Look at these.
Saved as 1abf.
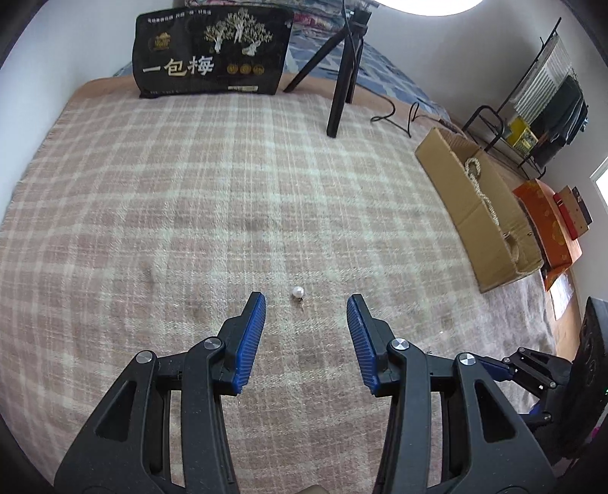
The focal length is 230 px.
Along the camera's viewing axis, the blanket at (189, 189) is 7.8 in out.
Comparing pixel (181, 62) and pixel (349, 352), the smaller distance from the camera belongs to pixel (349, 352).
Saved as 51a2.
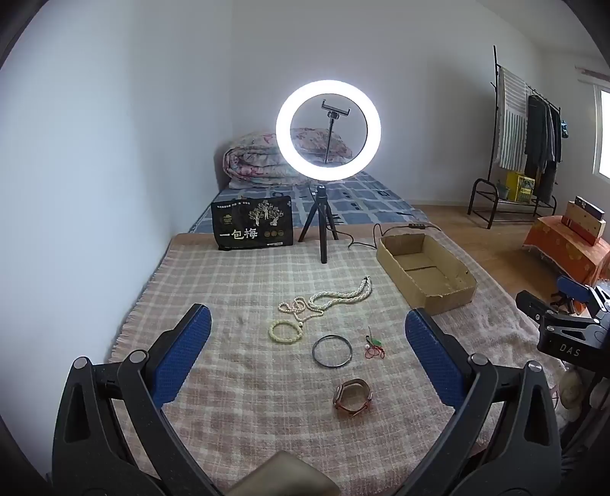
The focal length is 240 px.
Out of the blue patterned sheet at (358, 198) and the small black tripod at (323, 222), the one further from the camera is the blue patterned sheet.
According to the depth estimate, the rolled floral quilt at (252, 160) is 48.6 in from the camera.
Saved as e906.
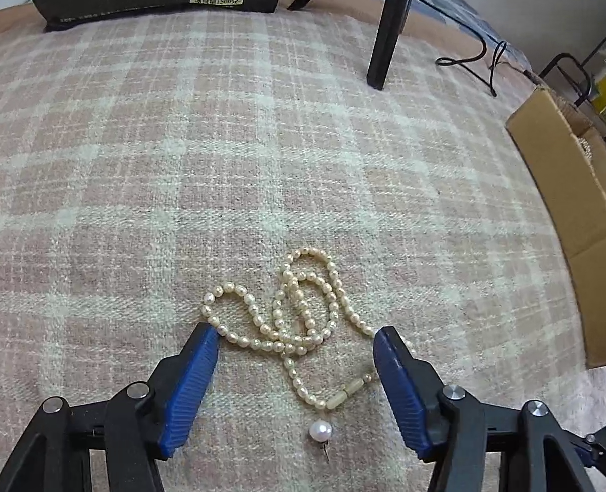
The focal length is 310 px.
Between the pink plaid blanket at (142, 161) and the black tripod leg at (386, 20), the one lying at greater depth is the black tripod leg.
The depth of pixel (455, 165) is 7.5 in.
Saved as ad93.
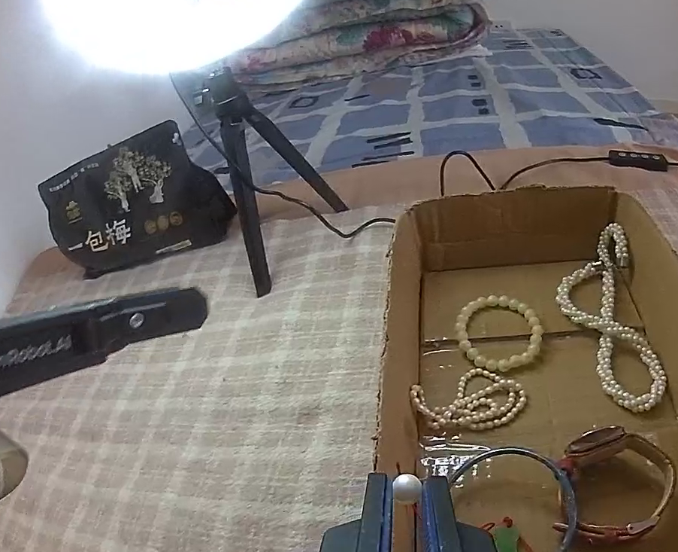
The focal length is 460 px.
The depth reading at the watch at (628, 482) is 7.1 in.
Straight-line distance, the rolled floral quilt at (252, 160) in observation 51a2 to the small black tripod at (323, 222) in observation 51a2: 31.5 in.
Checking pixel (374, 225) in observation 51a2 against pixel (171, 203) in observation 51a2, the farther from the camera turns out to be pixel (374, 225) in observation 51a2.
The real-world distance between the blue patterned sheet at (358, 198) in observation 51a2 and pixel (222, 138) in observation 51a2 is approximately 36.1 in.
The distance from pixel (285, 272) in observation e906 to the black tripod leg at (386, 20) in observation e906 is 8.1 in.
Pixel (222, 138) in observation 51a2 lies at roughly 51.8 in from the camera.
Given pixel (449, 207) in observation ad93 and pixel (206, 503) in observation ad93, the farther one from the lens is pixel (449, 207) in observation ad93.
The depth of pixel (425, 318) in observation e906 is 5.5 in.
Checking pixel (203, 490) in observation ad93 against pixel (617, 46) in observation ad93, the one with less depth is pixel (203, 490) in observation ad93.
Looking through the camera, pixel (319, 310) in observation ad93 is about 14.3 in away.
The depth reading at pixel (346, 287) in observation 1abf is 7.6 in.
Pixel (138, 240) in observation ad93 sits 20.1 in from the camera.
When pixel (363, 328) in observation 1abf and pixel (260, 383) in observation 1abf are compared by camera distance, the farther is pixel (260, 383) in observation 1abf.
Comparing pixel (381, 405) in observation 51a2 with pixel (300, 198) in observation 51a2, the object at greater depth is pixel (300, 198) in observation 51a2.
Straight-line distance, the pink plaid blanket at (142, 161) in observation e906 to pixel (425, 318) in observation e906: 6.2 in.
